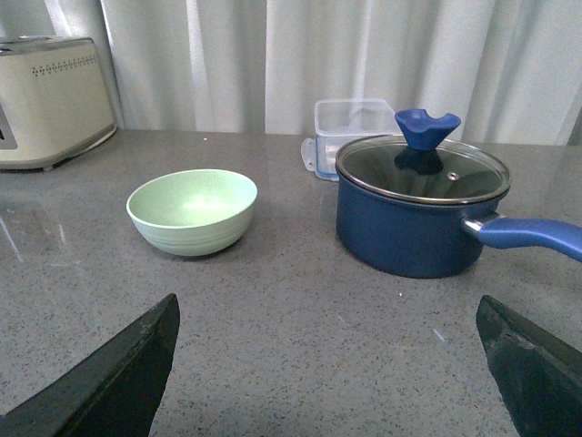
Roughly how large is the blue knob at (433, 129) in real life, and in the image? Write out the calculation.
Real size ≈ 4.8 cm
Opposite edges: (401, 129), (454, 129)
Size in the image = 454 - 401 = 53 px
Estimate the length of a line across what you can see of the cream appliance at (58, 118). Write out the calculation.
Real size ≈ 20.8 cm
Opposite edges: (58, 37), (58, 162)
Size in the image = 162 - 37 = 125 px
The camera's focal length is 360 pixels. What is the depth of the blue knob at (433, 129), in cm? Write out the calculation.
Depth = focal length * real size / size in the image = 360 * 4.8 / 53 = 32.6 cm
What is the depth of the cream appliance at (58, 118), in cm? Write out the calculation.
Depth = focal length * real size / size in the image = 360 * 20.8 / 125 = 59.9 cm
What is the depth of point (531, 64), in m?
0.648
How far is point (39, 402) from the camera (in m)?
0.062
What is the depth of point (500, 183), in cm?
33.3
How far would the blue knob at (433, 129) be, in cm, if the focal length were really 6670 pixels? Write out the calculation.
Depth = focal length * real size / size in the image = 6670 * 4.8 / 53 = 604.1 cm
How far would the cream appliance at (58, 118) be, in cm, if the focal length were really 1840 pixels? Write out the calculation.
Depth = focal length * real size / size in the image = 1840 * 20.8 / 125 = 306.2 cm
